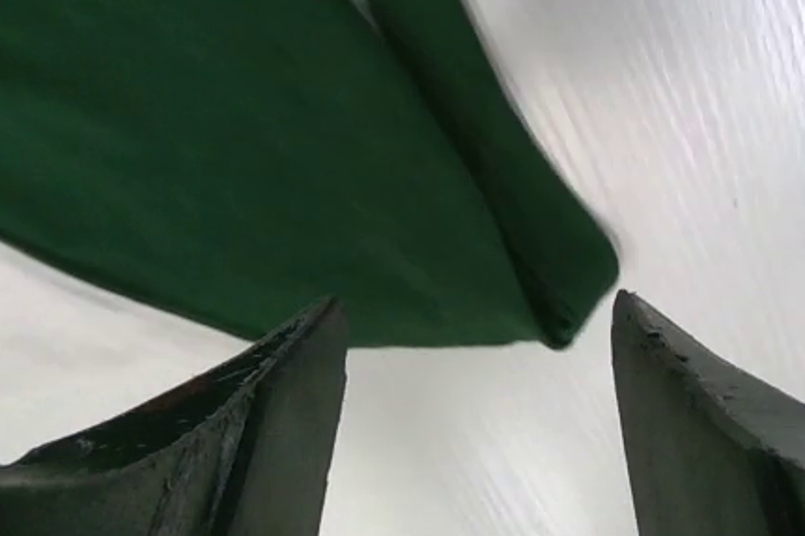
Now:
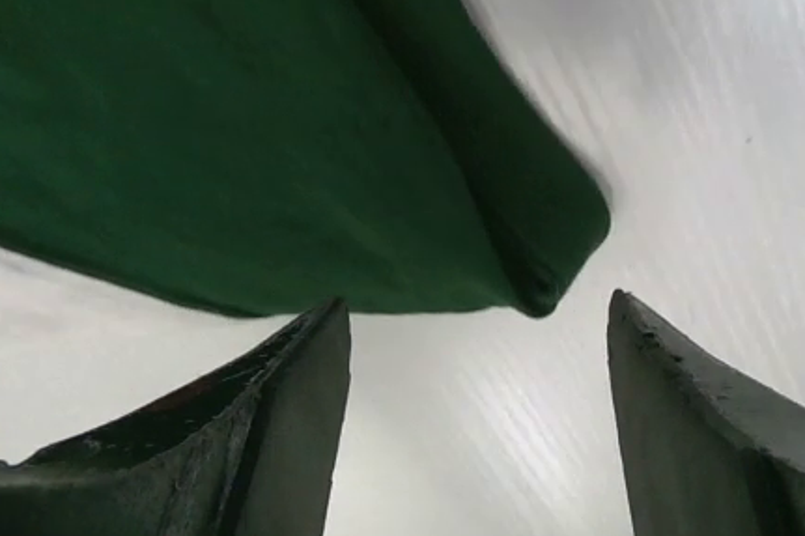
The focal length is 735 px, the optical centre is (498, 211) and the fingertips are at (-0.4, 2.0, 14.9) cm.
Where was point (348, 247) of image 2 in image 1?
[397, 285]
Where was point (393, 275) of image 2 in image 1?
[435, 311]
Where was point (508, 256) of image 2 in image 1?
[532, 295]
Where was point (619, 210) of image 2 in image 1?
[626, 260]
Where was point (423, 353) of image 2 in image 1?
[453, 389]
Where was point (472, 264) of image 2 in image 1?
[502, 299]
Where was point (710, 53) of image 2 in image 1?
[702, 131]
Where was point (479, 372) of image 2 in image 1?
[501, 408]
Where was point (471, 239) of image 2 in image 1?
[502, 279]
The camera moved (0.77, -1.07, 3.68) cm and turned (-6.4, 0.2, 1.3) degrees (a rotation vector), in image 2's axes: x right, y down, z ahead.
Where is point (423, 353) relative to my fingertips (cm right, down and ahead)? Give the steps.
Match in image 1: (453, 389)
Lens distortion: small
With the camera's turn undone = (453, 389) rotated by (6.4, -0.2, -1.3) degrees = (454, 305)
Disparity in y = 305 - 353 = -48 px
Pixels from centre = 305 - 211 = 94 px
Depth = (focal length × move down - pixels from centre × move ahead) / disparity = (735 × (-1.07) - 94 × 3.68) / (-48) = (-786.45 - 345.92) / (-48) = -1132.37 / (-48) = 23.6 cm
Right of the camera = (x - centre x) × depth / focal length = (423 - 498) × 23.6 / 735 = -2.4 cm
Down from the camera = (y - centre y) × depth / focal length = (353 - 211) × 23.6 / 735 = 4.6 cm
From the fingertips = (right, down, depth) - fingertips = (-2.4, 4.6, 23.6) - (-0.4, 2.0, 14.9) = (-2.0, 2.6, 8.7) cm
Would the fingertips close on that exact spot? no
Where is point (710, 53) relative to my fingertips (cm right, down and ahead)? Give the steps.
Match in image 1: (702, 131)
Lens distortion: small, but the point shifts too little to triangulate reliably
Estimated depth ≈ 17.1 cm
Right of the camera = (x - centre x) × depth / focal length = (710 - 498) × 17.1 / 735 = 4.9 cm
Down from the camera = (y - centre y) × depth / focal length = (53 - 211) × 17.1 / 735 = -3.7 cm
From the fingertips = (right, down, depth) - fingertips = (4.9, -3.7, 17.1) - (-0.4, 2.0, 14.9) = (5.3, -5.7, 2.2) cm
Would the fingertips close on that exact spot? no
